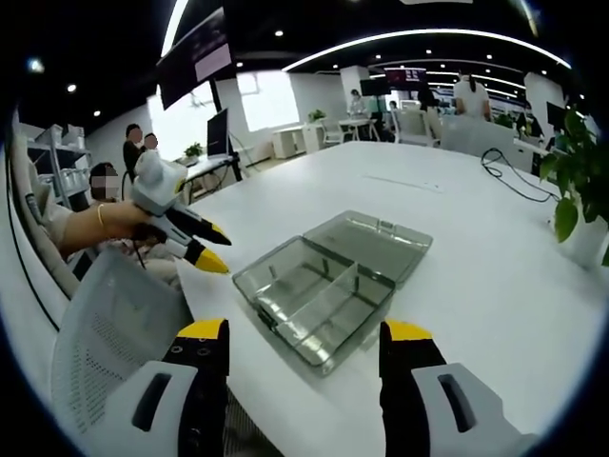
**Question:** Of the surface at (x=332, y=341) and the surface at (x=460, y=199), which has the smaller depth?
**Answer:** The surface at (x=332, y=341).

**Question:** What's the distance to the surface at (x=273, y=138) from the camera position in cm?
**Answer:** 452.0 cm.

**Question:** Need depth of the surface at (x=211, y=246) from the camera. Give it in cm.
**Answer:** 40.7 cm.

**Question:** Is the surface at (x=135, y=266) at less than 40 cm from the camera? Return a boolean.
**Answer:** True

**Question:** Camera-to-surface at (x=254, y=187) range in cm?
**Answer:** 70.0 cm.

